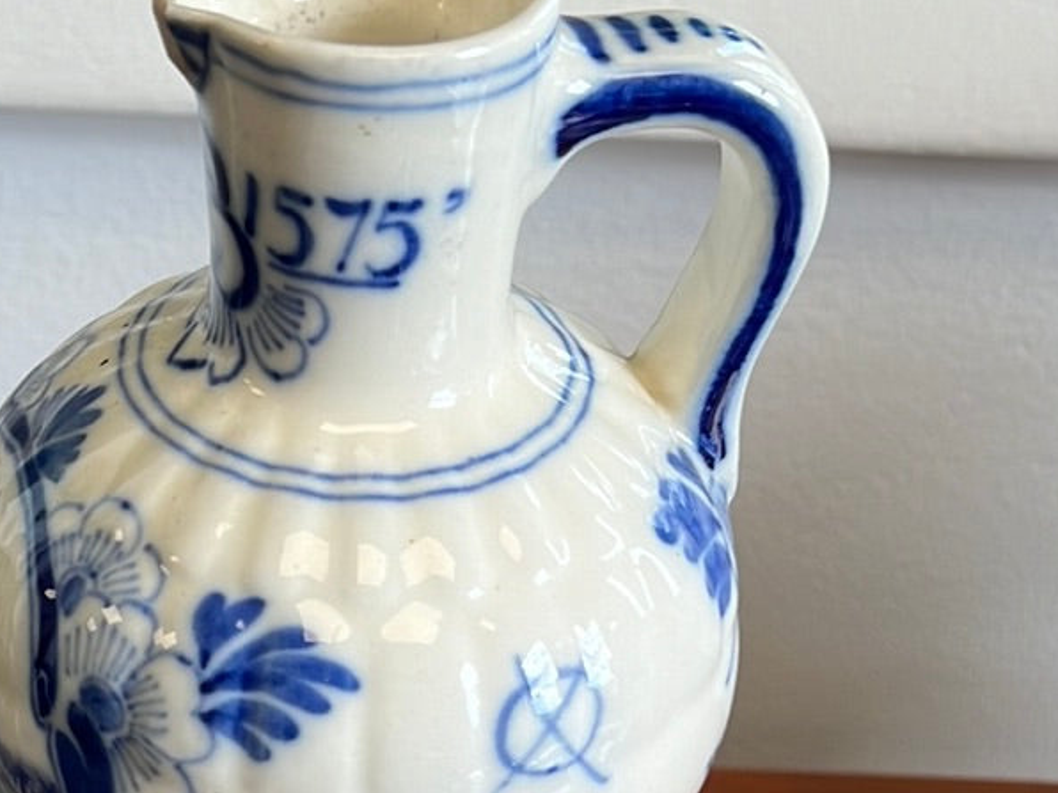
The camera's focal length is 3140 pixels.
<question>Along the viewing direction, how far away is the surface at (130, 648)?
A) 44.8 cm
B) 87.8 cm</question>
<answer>A</answer>
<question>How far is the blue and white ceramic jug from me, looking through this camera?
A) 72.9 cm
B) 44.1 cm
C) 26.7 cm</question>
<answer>B</answer>
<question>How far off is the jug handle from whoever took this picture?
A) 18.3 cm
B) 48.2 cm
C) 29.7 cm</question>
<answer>B</answer>
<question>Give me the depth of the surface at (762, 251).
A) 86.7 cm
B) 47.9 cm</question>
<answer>B</answer>
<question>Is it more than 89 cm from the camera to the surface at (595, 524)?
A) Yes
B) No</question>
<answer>B</answer>
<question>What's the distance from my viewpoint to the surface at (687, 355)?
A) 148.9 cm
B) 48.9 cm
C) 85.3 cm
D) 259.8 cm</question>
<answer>B</answer>
